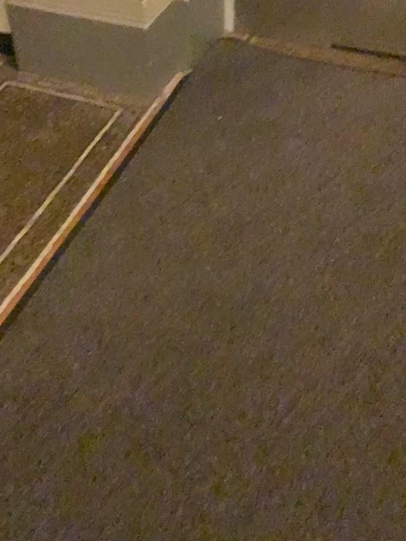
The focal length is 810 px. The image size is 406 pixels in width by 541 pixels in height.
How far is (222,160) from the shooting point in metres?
2.47

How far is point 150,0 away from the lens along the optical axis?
2.55 m

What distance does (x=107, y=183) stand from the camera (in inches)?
94.6

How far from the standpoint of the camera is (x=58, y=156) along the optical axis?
8.21 feet

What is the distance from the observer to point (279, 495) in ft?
5.55

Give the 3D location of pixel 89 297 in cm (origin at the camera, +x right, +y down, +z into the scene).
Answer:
(-29, 7, 207)

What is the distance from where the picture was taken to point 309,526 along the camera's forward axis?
165 cm

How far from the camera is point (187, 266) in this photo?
2.15 meters

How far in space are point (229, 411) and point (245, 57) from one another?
5.01ft

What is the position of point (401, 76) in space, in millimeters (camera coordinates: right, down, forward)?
(695, -679, 2813)

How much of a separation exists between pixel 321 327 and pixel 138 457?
1.82 ft

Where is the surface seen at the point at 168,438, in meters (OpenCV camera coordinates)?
(-0.07, 0.36, 1.79)

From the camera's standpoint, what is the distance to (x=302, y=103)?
2.70m

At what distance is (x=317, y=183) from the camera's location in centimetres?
239
